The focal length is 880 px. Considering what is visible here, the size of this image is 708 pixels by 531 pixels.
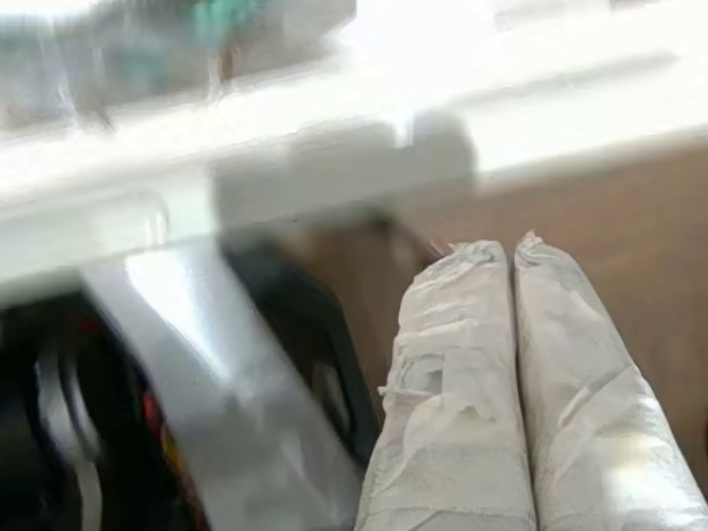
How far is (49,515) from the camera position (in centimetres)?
67.1

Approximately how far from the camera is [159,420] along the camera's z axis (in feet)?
2.175

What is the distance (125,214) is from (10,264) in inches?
1.38

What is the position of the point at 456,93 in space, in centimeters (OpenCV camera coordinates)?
(3.1, -5.1, 26.7)

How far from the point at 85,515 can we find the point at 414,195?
0.532 meters

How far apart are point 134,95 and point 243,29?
0.144ft

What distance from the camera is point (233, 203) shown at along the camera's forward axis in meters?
0.230

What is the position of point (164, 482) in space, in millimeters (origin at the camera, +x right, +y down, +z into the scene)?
(-143, 165, 670)

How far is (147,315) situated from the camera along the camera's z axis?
59.0 centimetres

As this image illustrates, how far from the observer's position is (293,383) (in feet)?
2.100

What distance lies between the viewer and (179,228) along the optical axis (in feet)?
0.765

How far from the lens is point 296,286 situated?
716 millimetres

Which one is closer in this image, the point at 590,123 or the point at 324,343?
the point at 590,123

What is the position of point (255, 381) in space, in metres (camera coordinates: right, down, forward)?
(-0.067, 0.081, 0.613)

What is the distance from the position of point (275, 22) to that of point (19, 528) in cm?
51.2

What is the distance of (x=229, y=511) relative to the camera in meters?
0.624

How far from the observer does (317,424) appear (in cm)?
65.7

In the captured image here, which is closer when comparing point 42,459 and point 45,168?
point 45,168

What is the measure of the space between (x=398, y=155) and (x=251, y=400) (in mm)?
413

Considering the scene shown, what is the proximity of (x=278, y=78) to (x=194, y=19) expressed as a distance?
39 mm
